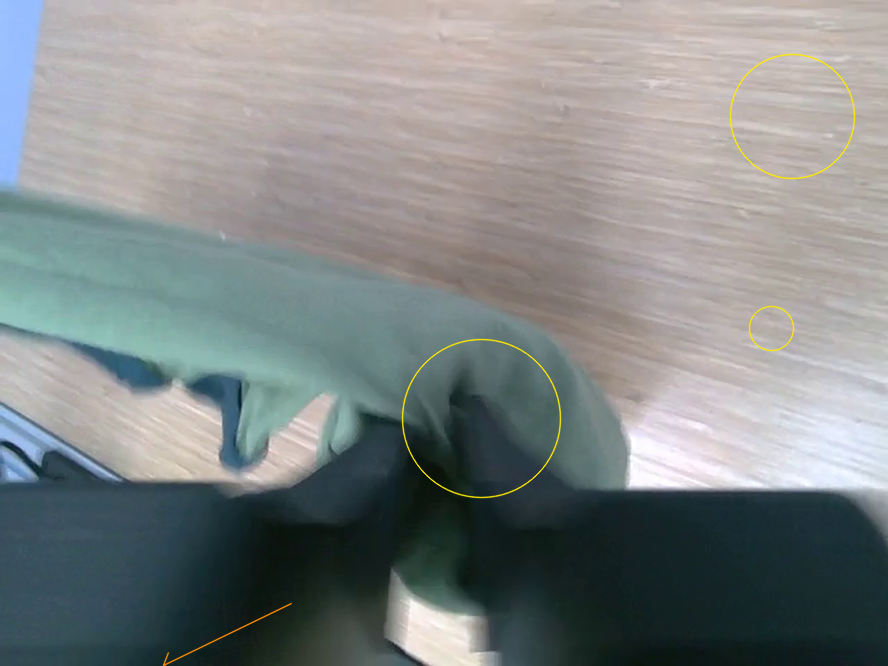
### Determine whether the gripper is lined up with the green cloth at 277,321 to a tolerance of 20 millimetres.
No

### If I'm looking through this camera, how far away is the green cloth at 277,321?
144 millimetres

